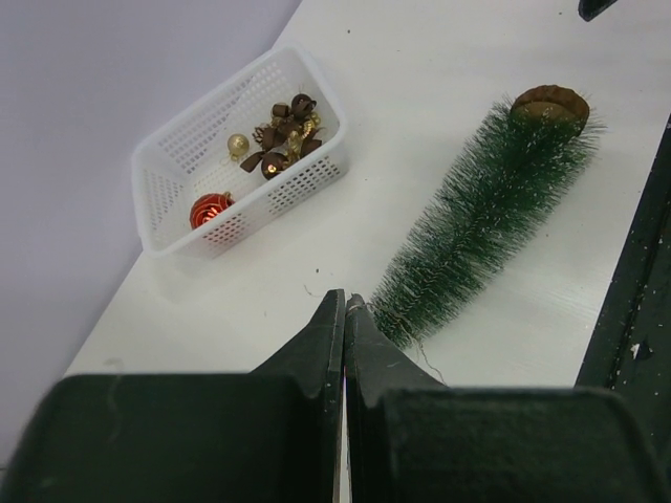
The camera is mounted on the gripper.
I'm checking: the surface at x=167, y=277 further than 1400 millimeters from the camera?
no
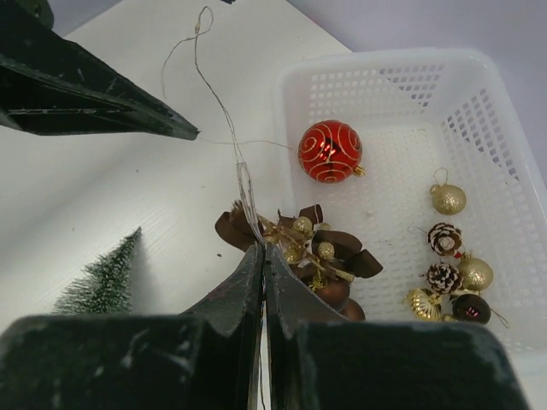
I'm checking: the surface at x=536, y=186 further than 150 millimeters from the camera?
yes
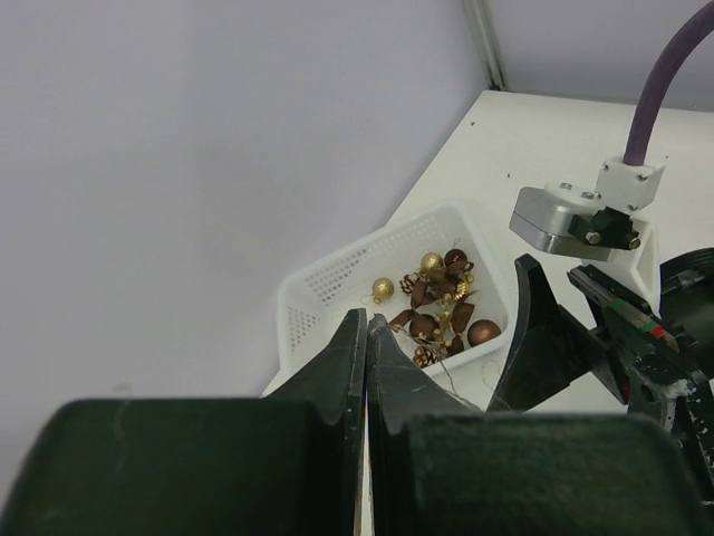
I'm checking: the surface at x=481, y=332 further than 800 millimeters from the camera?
no
